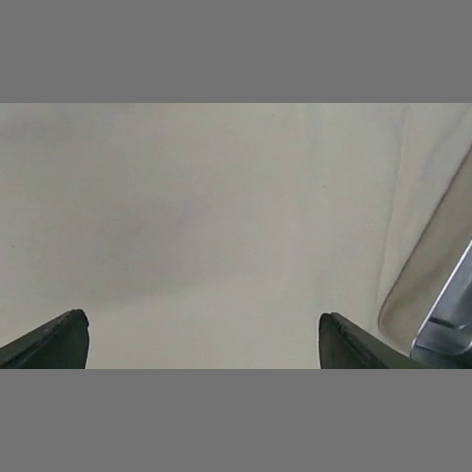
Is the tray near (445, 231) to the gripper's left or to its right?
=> right
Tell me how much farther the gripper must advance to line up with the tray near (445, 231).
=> Looks like 167 mm.
